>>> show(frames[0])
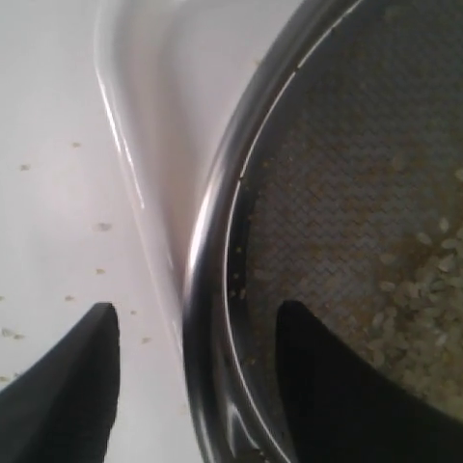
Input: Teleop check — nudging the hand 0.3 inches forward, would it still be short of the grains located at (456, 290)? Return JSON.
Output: {"value": true}
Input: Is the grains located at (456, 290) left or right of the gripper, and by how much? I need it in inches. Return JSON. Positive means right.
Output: {"right_in": 3.0}
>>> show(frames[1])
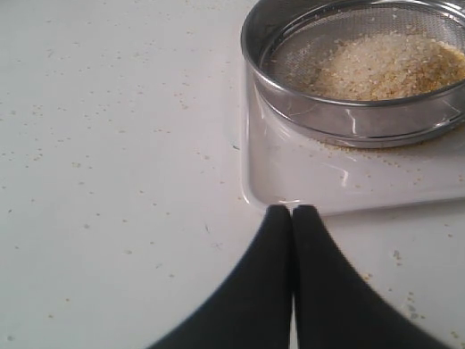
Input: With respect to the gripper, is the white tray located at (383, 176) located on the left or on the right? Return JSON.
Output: {"value": "right"}
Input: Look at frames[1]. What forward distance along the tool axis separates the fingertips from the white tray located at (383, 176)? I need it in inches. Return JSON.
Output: {"value_in": 6.5}
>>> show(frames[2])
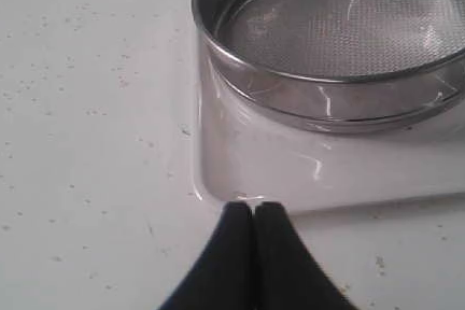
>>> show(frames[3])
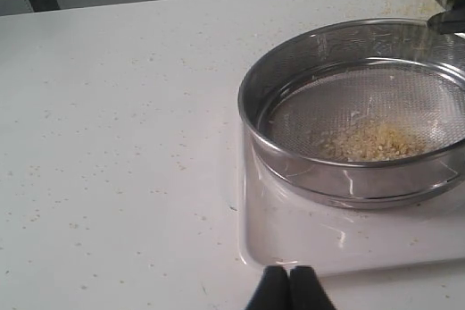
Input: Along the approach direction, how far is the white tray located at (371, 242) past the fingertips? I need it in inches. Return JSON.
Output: {"value_in": 6.4}
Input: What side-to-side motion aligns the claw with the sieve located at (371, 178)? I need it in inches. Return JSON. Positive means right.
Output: {"right_in": 2.2}
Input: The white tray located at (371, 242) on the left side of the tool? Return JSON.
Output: {"value": false}
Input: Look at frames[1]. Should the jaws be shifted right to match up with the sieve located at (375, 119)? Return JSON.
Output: {"value": true}
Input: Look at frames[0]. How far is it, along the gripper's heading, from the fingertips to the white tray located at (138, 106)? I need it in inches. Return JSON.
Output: {"value_in": 1.9}
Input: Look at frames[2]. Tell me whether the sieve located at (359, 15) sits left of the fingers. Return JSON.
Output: {"value": false}
